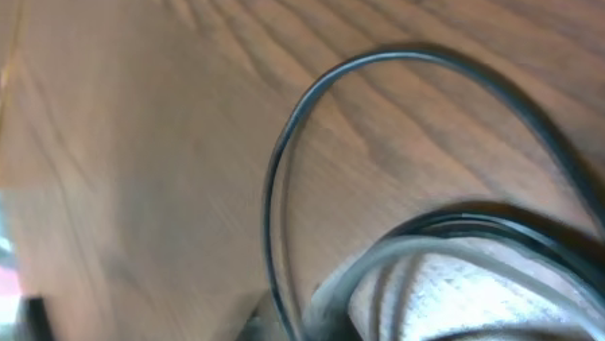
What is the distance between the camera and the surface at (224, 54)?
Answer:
about 25.7 cm
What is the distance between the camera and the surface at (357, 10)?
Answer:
about 18.7 cm
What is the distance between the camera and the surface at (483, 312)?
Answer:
about 14.6 cm
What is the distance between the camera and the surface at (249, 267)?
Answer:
about 23.2 cm
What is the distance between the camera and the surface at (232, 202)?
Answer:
about 24.5 cm
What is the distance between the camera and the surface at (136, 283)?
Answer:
about 32.9 cm
